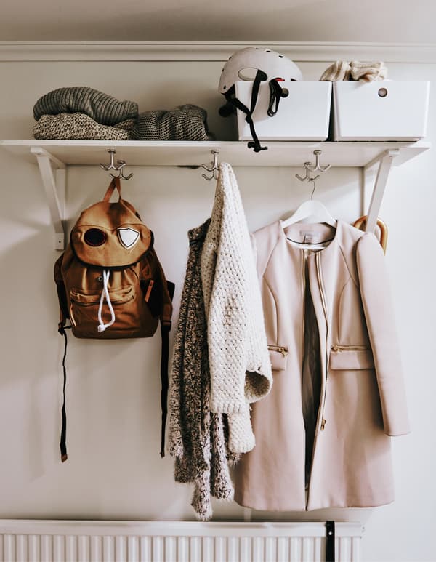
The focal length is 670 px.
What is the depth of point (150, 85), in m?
2.028
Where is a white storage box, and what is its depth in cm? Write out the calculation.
Location: (380, 110)
Opposite edges: (333, 112), (427, 108)
Span in the image = √((427 − 333)² + (112 − 108)²) = 94 px
True span ≈ 24.1 cm
Distance from the camera = focal length × true span / span in the image = 670 × 24.1 / 94 = 171.8 cm
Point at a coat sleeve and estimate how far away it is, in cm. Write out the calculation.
Location: (382, 333)
Opposite edges: (366, 234), (398, 435)
Span in the image = √((398 − 366)² + (435 − 234)²) = 204 px
True span ≈ 54.9 cm
Distance from the camera = focal length × true span / span in the image = 670 × 54.9 / 204 = 180.3 cm
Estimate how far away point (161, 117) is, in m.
1.828
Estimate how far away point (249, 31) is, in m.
1.958
